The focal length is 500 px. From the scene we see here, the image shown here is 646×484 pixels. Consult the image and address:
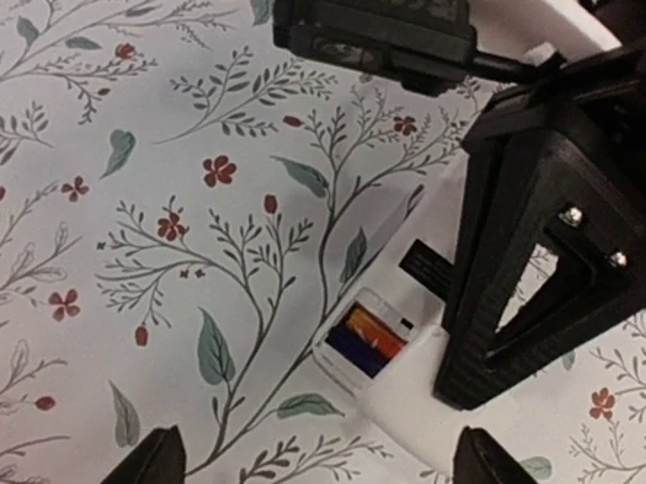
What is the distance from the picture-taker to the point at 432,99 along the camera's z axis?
275 millimetres

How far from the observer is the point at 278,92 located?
0.25m

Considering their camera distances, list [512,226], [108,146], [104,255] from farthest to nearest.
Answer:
[108,146], [104,255], [512,226]

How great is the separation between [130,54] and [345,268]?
16.3cm

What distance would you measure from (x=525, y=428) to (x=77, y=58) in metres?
0.30

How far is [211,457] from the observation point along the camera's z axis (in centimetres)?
17.9

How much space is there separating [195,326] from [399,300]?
8.4cm

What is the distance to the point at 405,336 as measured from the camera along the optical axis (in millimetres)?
201

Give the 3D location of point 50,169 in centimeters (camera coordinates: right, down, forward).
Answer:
(-12.9, -3.2, 20.8)

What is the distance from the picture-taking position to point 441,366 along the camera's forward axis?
0.446 ft

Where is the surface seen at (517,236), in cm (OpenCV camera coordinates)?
(4.9, -0.1, 11.9)

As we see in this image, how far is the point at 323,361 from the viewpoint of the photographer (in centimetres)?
19.9

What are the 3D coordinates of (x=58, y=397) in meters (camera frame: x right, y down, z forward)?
(-0.104, 0.064, 0.173)

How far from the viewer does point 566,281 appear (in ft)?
0.48

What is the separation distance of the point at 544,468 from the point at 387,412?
0.12 m

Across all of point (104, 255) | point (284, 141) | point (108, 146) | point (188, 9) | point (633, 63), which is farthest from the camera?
point (188, 9)

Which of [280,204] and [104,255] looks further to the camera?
[280,204]

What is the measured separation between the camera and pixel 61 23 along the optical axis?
9.49 inches

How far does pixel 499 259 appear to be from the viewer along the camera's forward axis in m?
0.12

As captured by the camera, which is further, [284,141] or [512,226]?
[284,141]

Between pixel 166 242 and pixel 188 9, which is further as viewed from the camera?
pixel 188 9

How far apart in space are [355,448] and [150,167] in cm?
15.4

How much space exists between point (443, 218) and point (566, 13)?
0.414ft
